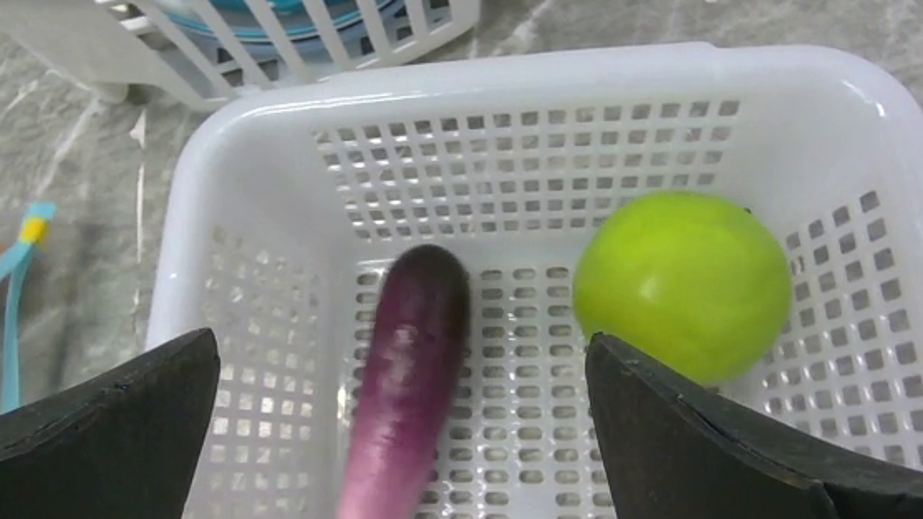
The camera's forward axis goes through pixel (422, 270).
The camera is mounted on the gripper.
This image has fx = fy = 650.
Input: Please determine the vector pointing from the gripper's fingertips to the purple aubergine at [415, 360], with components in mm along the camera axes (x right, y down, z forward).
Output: (2, 20, 132)
